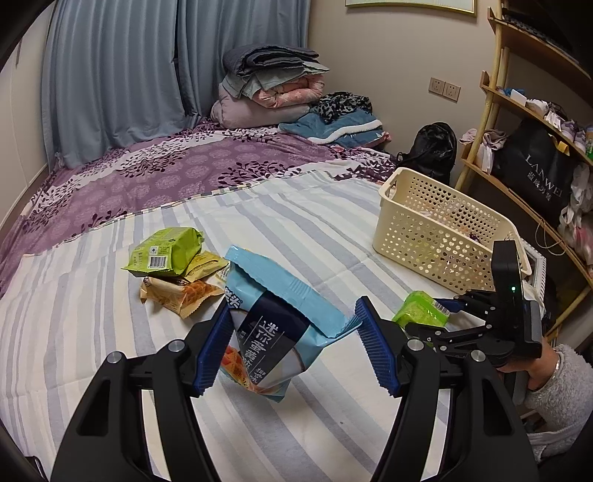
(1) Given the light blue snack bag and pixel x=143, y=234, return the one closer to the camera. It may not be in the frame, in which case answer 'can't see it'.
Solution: the light blue snack bag
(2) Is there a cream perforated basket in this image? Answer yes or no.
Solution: yes
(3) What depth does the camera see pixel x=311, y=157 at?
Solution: 36.6 inches
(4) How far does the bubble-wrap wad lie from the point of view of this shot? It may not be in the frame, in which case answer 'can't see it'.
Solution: can't see it
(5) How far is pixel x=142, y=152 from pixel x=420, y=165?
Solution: 51.3 inches
